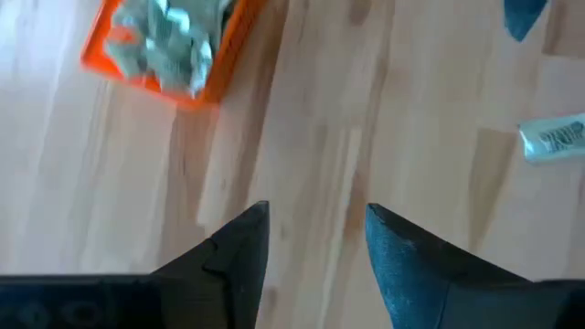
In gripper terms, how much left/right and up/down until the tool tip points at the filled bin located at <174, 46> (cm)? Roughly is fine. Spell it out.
left by eleven centimetres; up by seven centimetres
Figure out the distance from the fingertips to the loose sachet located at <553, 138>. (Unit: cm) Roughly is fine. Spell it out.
twenty-four centimetres
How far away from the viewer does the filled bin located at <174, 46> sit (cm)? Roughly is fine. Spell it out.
twenty-three centimetres
